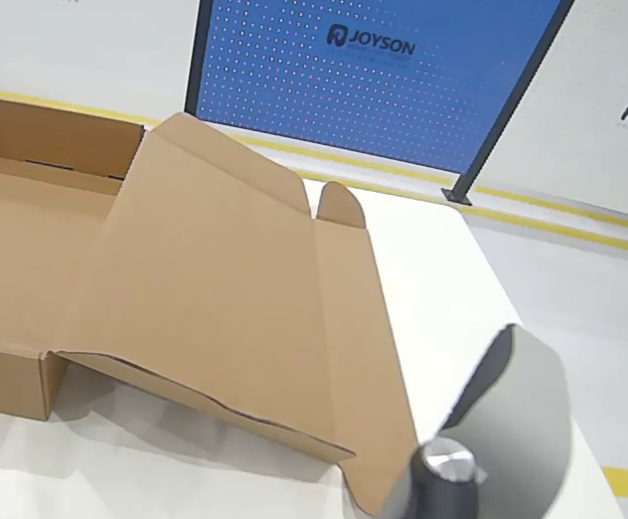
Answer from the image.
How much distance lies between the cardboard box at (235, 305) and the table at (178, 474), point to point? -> 0.4 ft
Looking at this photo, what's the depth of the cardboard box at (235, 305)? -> 1.2 ft
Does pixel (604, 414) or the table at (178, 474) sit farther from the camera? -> pixel (604, 414)
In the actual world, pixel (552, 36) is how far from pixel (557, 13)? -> 0.3 ft
